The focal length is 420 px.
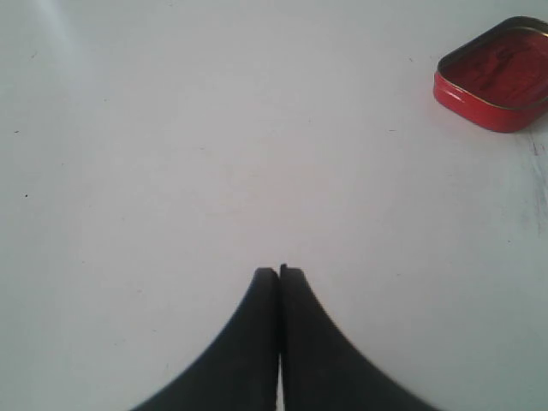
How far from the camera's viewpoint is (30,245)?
0.293m

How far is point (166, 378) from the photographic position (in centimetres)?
22.4

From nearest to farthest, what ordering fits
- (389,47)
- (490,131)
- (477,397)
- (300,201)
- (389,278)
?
1. (477,397)
2. (389,278)
3. (300,201)
4. (490,131)
5. (389,47)

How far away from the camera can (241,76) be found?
427 mm

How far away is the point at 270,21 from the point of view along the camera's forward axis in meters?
0.498

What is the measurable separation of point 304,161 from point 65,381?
0.215m

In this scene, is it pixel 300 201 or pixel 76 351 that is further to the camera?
pixel 300 201

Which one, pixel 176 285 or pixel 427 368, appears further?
pixel 176 285

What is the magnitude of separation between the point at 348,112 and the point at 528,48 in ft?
0.604

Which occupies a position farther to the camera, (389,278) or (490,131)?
(490,131)

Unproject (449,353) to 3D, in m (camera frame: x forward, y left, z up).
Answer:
(0.229, -0.095, -0.090)

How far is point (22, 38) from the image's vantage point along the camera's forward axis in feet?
1.657

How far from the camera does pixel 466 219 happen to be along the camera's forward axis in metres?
0.290

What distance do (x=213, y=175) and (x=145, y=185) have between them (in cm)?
5.3

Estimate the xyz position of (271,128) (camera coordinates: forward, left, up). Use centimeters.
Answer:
(36.9, 0.1, 5.1)

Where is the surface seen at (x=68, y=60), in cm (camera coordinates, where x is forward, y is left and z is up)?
(46.4, 22.3, 13.7)

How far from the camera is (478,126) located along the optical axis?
354 mm

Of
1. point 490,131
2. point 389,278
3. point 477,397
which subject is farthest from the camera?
point 490,131

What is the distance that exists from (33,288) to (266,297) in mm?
230

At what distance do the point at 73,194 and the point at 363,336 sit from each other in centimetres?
23.5

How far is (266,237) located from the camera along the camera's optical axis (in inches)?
11.33

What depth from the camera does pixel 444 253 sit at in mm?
271

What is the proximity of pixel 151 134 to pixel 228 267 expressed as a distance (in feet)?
0.527
